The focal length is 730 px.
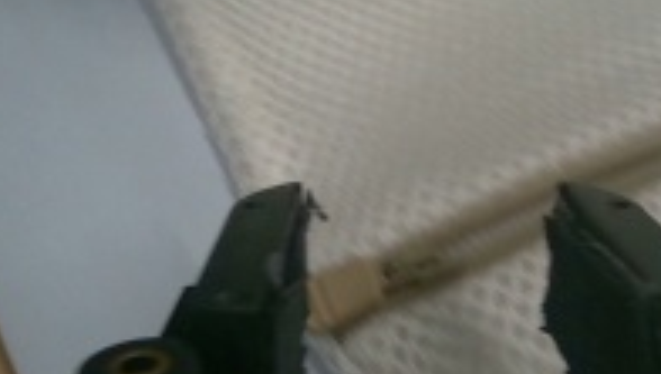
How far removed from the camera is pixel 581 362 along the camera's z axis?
0.089 m

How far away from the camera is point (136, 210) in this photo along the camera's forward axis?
153 mm

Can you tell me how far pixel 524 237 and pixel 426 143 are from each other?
1.25 inches

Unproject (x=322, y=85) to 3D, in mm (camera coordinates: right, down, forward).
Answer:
(-2, -23, 166)

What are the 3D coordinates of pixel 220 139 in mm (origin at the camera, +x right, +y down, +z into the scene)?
(-23, -10, 159)

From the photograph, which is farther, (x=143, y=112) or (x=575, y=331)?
(x=143, y=112)

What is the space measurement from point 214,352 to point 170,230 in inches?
3.11

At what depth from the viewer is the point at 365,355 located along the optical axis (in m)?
0.134

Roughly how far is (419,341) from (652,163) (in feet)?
0.209

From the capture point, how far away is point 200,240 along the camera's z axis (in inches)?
5.91

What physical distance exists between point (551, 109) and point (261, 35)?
67 millimetres

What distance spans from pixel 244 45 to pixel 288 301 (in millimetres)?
96

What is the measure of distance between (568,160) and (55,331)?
106mm

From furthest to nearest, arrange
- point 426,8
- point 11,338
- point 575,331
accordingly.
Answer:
point 426,8 → point 11,338 → point 575,331

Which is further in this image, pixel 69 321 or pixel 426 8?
pixel 426 8

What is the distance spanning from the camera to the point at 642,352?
0.072 meters

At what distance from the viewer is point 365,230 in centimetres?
14.6

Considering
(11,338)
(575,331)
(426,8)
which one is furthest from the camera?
(426,8)

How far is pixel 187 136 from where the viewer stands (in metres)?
0.162

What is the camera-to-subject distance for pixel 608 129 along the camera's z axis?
152mm

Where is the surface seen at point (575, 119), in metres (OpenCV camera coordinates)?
(0.053, -0.014, 0.155)

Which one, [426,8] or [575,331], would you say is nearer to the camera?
[575,331]

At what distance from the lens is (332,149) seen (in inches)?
6.24
